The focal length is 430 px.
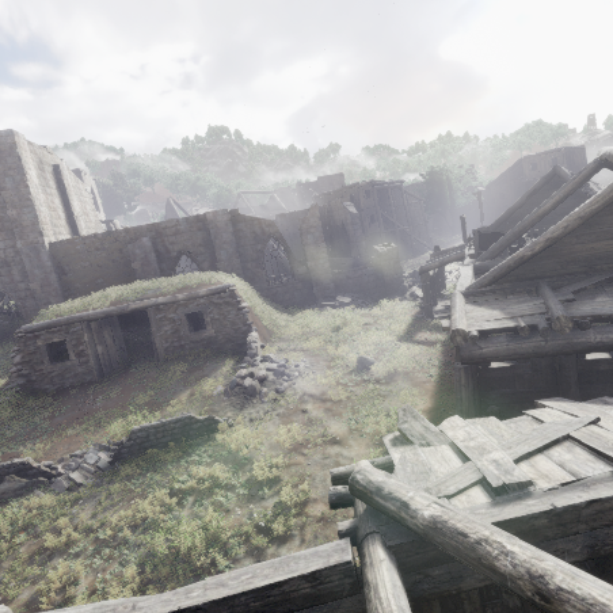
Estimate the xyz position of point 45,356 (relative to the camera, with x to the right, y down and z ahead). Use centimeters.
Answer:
(-1036, 199, 1853)

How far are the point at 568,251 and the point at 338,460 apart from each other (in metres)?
8.21

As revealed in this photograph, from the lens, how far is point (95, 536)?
11.1m

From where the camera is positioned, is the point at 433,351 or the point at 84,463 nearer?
the point at 84,463

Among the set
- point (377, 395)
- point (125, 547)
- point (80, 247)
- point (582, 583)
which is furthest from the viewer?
point (80, 247)

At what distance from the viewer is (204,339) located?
19.0 m

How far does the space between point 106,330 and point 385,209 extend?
40216mm

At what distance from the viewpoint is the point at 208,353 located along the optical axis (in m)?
18.5

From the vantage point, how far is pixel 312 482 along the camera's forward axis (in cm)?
1119

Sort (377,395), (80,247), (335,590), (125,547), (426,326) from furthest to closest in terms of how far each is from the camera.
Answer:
(80,247) > (426,326) > (377,395) > (125,547) > (335,590)

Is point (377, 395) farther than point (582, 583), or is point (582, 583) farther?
point (377, 395)

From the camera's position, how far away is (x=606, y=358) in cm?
1047

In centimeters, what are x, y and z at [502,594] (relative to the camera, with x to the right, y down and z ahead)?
(229, 335, 487)

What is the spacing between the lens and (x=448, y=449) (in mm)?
6719

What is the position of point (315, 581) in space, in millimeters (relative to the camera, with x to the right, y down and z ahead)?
(114, 2937, 4670)

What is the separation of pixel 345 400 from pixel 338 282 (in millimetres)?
14613

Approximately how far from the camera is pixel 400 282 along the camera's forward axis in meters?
28.4

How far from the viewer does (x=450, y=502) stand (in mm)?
5098

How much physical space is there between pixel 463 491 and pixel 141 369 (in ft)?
52.8

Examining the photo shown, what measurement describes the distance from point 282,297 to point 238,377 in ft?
39.5

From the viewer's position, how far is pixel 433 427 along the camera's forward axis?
7.38 m

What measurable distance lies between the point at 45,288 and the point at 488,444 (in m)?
26.0

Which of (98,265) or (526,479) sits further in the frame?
(98,265)
